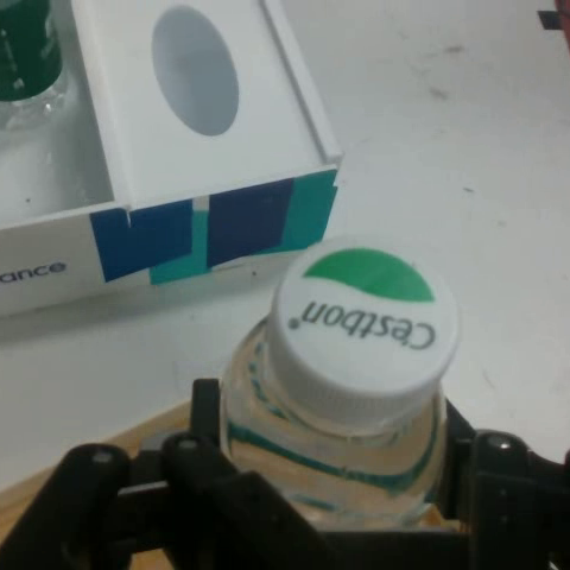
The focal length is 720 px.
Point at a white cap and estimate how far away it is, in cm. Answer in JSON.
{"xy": [363, 325], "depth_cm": 13.0}
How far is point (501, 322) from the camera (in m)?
0.38
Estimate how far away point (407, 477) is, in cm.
14.7
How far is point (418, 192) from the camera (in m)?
0.42
